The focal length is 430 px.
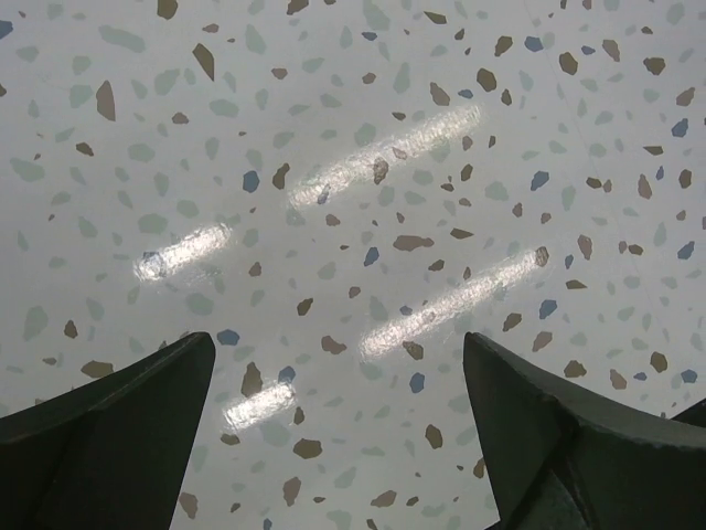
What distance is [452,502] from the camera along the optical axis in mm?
340

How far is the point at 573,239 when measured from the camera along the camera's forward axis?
1.136 ft

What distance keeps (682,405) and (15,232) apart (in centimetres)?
53.6

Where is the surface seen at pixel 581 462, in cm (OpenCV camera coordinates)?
(3.7, 3.2, 7.1)

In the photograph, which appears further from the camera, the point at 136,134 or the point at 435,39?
the point at 435,39

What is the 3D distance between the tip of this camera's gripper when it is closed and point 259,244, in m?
0.182

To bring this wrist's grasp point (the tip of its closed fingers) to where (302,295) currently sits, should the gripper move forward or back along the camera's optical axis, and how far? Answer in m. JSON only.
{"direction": "forward", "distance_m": 0.171}

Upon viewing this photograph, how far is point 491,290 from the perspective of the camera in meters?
0.338

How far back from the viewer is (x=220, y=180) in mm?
308

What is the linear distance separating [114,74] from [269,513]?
0.337 meters

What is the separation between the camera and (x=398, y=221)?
1.071 feet

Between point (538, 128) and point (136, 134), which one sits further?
point (538, 128)

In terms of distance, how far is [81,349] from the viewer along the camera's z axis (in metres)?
0.299

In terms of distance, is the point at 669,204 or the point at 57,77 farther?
the point at 669,204

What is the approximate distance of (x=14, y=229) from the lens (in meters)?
0.291

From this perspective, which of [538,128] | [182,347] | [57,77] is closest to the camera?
[182,347]

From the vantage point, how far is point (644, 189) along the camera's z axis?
35.4 centimetres

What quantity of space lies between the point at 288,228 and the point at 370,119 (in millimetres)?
101

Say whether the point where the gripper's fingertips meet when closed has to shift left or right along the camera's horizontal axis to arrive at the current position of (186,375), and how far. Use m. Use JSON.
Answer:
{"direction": "left", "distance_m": 0.042}

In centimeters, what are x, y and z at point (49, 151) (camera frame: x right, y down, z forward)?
(-21.4, -8.0, 29.2)

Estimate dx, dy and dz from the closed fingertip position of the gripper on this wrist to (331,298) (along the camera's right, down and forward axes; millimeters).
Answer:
(-13, -2, 174)

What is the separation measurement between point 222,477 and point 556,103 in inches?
15.22

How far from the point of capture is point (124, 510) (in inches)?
3.57

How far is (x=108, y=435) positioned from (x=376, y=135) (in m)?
0.279

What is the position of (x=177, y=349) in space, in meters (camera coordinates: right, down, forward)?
(-0.052, 0.023, 0.120)

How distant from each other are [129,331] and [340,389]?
157 millimetres

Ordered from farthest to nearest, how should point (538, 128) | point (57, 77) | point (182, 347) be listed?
point (538, 128), point (57, 77), point (182, 347)
